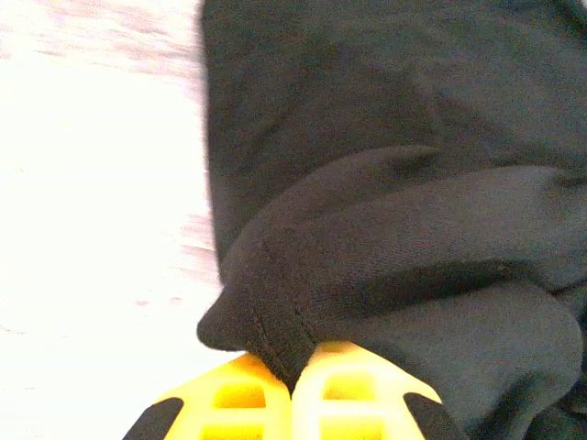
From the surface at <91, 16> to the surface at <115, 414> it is 22.2 cm.
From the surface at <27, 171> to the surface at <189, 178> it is 8.3 cm.
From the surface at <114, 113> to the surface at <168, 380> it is 15.5 cm.
